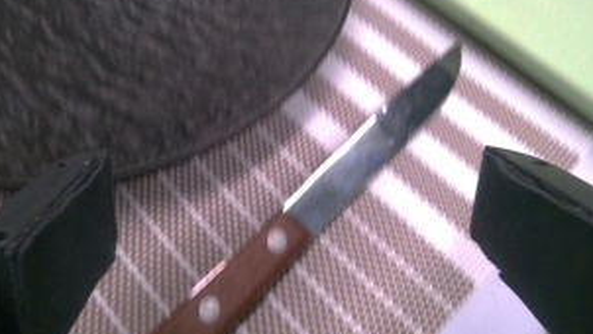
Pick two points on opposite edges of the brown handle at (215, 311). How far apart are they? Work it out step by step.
Actual size ≈ 1.5 cm
Opposite edges: (197, 293), (233, 329)
Size in the image = √((233 − 197)² + (329 − 293)²) = 51 px
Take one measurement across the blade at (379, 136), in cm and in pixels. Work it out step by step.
Actual size ≈ 1.5 cm
Opposite edges: (366, 123), (395, 152)
Size in the image = √((395 − 366)² + (152 − 123)²) = 41 px
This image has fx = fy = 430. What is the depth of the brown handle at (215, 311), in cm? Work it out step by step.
Distance from the camera = focal length × actual size / size in the image = 430 × 1.5 / 51 = 12.6 cm
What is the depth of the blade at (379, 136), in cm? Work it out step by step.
Distance from the camera = focal length × actual size / size in the image = 430 × 1.5 / 41 = 15.7 cm
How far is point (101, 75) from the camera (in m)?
0.152
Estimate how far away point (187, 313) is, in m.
0.128
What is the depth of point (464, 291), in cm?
13.5
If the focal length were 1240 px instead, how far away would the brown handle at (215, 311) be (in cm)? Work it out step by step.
Distance from the camera = focal length × actual size / size in the image = 1240 × 1.5 / 51 = 36.5 cm
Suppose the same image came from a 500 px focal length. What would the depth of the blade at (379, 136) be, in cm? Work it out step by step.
Distance from the camera = focal length × actual size / size in the image = 500 × 1.5 / 41 = 18.3 cm
